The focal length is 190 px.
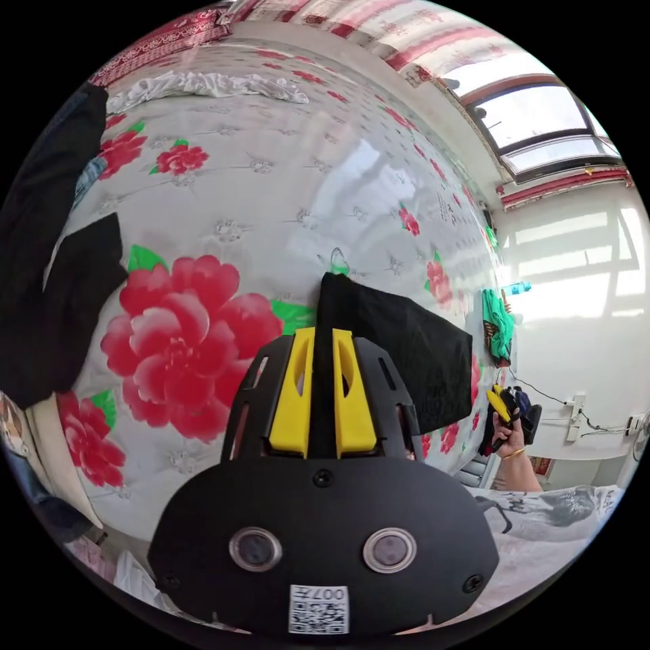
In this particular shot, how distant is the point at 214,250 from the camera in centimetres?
17.7

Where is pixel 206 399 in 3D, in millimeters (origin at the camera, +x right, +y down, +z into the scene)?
(-123, 70, 160)

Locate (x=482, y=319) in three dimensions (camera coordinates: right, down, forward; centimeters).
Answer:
(60.8, -4.0, 60.9)

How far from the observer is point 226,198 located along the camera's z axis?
7.32 inches

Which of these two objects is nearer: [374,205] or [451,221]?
[374,205]

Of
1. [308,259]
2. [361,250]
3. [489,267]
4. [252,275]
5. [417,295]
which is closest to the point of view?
[252,275]

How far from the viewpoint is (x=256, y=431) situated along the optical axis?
0.062m

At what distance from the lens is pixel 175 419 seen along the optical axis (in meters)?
0.140

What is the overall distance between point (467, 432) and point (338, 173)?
0.815 metres

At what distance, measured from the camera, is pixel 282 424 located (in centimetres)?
6.6

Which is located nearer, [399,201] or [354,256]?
[354,256]

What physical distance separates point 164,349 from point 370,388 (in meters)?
0.190

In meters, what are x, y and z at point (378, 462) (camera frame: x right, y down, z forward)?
(0.015, 0.041, 0.049)

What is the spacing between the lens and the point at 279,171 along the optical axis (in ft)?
0.741

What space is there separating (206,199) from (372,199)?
296 millimetres

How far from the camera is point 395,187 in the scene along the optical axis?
1.230 feet

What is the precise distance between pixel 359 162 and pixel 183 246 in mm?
392

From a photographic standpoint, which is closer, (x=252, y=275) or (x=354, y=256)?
(x=252, y=275)

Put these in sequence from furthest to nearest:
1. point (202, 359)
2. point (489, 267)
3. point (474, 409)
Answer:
point (489, 267) → point (474, 409) → point (202, 359)

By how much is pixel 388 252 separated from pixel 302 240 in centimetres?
17.1

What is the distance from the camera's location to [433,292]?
0.395 meters

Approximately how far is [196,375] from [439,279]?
514 millimetres

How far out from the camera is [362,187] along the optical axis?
1.023 ft
